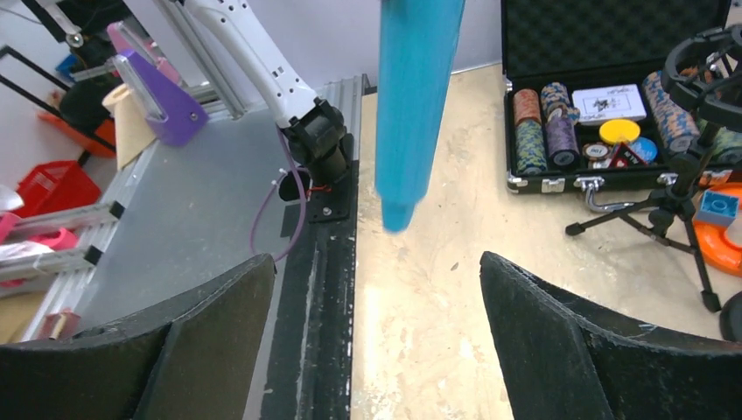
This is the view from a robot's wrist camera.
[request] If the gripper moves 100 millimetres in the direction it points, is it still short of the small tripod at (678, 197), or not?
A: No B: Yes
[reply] B: Yes
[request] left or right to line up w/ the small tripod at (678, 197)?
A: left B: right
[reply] B: right
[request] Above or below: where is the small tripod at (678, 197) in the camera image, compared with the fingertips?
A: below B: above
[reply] B: above
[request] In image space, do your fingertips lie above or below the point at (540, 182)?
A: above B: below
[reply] B: below
